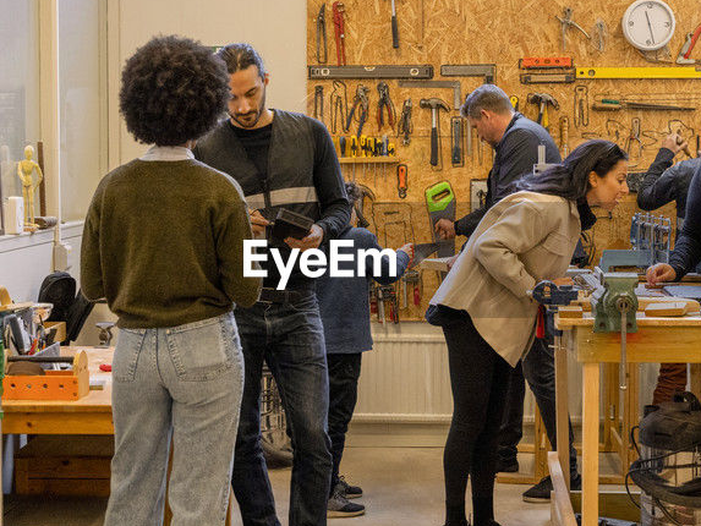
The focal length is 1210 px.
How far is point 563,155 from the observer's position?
558 cm

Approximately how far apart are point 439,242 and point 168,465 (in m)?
2.75

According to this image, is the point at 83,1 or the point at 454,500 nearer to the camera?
the point at 454,500

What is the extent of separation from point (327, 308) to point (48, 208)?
1.10 meters

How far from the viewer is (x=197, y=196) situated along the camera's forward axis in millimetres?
2872

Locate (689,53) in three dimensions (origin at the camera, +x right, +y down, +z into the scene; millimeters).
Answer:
(1580, -979, 5543)

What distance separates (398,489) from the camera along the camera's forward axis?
496 cm

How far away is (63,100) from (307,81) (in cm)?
119

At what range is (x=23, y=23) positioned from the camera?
452 centimetres

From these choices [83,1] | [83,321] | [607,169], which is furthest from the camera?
[83,1]

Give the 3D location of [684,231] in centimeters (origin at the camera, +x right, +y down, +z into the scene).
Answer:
(124, -12, 443)

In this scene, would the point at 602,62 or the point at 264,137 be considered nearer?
the point at 264,137

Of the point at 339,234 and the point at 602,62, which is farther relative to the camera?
the point at 602,62

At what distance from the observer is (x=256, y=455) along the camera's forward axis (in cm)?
367

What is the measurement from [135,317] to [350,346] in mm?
1806

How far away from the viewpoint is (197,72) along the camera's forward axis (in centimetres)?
290

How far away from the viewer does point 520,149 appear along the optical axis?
4700 mm

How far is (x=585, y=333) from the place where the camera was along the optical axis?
3.28 m

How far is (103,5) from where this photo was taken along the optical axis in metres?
5.79

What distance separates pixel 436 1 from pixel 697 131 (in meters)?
1.37

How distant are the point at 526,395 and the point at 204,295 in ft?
9.95

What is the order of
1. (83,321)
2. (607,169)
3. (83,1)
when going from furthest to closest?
(83,1) > (83,321) > (607,169)

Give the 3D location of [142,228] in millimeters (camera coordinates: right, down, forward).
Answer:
(-483, -82, 2872)
